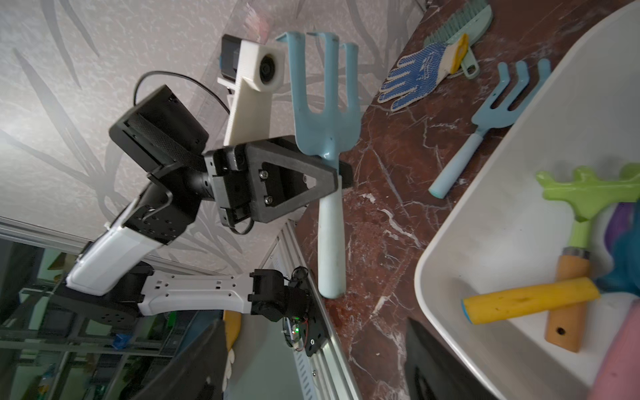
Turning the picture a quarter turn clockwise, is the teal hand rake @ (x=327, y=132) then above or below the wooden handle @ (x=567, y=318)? above
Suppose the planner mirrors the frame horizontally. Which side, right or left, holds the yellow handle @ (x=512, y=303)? left
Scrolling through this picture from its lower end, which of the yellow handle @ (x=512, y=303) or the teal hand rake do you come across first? the yellow handle
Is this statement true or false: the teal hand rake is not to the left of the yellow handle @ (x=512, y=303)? false
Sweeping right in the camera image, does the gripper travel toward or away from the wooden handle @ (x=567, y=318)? toward
